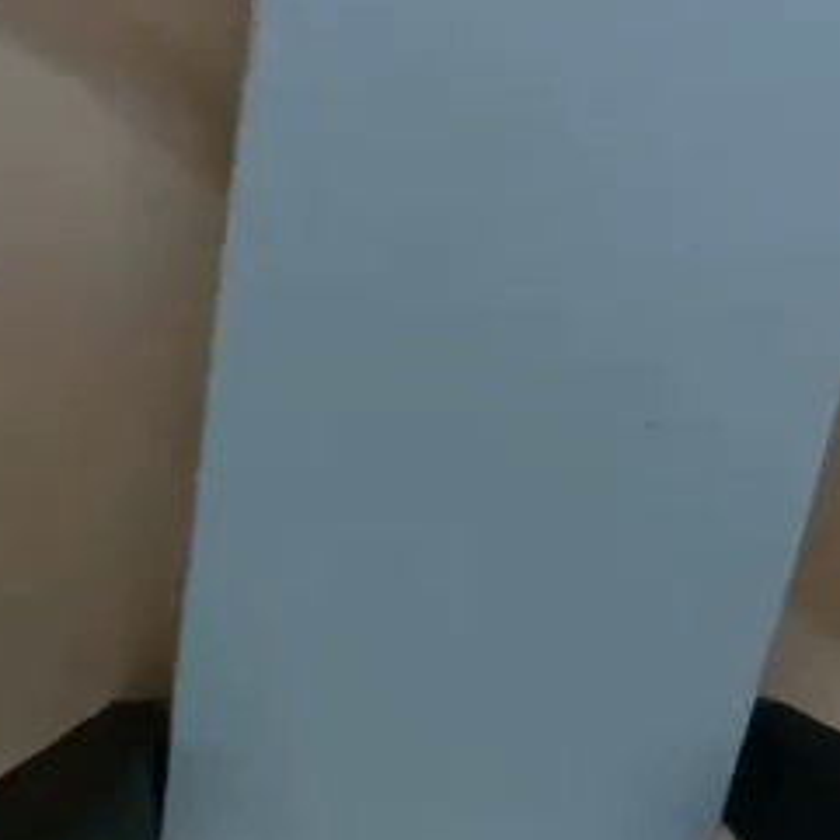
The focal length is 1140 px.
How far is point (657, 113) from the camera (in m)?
0.083
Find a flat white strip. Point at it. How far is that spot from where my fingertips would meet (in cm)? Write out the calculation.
Where the fingertips would meet: at (454, 734), depth ~ 10.9 cm
Flat white strip: at (548, 433), depth ~ 9.0 cm
Ahead = object depth - fingertip depth = 9.0 - 10.9 = -1.9 cm
Right of the fingertips ~ 0.6 cm
Down from the fingertips ~ -2.7 cm
Straight-line distance = sqrt(ahead**2 + right**2 + down**2) = sqrt((-1.9)**2 + 0.6**2 + (-2.7)**2) = 3.4 cm
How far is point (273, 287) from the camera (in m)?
0.087
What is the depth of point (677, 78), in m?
0.082
